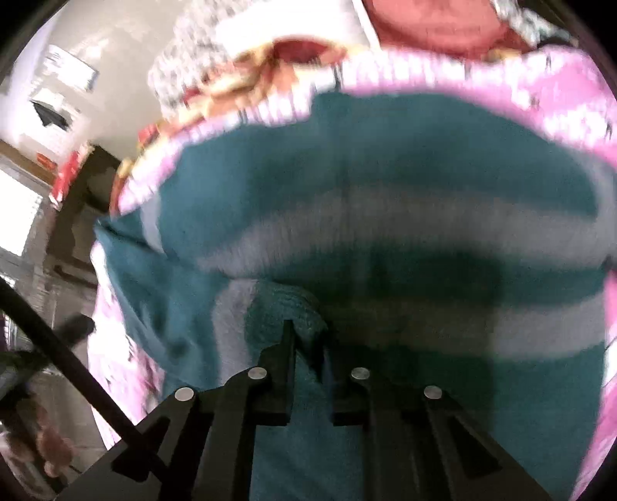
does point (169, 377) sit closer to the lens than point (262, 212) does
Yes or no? No.
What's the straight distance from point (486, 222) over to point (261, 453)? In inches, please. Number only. 9
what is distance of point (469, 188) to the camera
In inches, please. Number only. 4
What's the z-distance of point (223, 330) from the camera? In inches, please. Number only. 6
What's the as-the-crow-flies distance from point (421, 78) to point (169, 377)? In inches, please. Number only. 18
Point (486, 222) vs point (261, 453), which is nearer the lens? point (486, 222)
